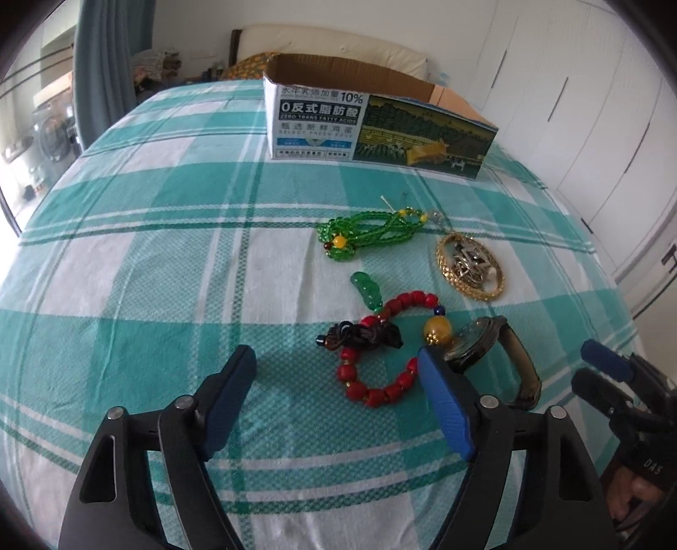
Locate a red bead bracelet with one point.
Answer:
[381, 381]

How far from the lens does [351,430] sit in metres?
0.109

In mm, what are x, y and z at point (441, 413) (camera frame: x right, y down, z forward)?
(39, 49, 81)

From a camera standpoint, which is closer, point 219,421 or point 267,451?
point 219,421

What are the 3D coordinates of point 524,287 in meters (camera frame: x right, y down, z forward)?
(0.174, 0.007, 0.197)

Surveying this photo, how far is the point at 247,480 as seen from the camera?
8.5cm

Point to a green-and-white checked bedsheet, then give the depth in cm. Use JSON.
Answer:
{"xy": [169, 275], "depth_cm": 14.0}

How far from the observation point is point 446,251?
0.199 meters

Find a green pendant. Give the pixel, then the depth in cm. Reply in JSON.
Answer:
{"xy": [366, 290], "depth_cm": 15.3}

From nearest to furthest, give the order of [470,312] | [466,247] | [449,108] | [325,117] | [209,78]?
[470,312], [466,247], [325,117], [449,108], [209,78]

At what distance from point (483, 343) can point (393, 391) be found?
1.98 inches

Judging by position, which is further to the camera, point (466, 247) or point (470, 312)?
point (466, 247)

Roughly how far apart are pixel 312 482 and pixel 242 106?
47.4cm

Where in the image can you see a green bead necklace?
(368, 231)

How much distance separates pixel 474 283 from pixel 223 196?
0.209 m

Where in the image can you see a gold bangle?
(469,266)

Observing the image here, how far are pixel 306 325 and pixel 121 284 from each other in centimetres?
12.5

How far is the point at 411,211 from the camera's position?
0.198 m

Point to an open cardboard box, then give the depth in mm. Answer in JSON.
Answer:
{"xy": [372, 122], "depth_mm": 226}

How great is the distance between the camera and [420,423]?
11.5 centimetres

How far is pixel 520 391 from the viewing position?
119mm

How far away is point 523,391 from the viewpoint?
116 millimetres

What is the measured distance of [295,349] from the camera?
130 millimetres
